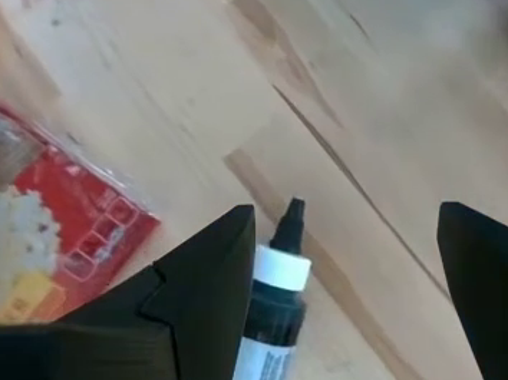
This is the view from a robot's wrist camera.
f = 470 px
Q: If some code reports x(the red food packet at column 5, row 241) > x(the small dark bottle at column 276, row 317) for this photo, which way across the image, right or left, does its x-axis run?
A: left
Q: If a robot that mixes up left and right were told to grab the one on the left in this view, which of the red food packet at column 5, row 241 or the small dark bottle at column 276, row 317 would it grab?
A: the small dark bottle
